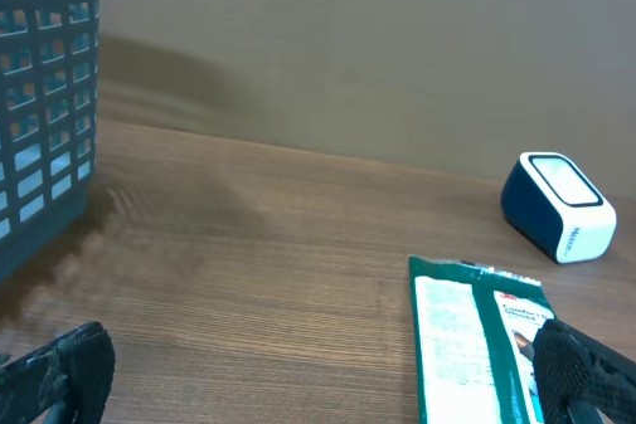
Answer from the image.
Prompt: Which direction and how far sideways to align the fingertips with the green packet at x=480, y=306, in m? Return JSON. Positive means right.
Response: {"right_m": 0.133}

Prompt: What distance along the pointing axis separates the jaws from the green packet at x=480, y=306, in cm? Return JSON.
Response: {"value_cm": 20.5}

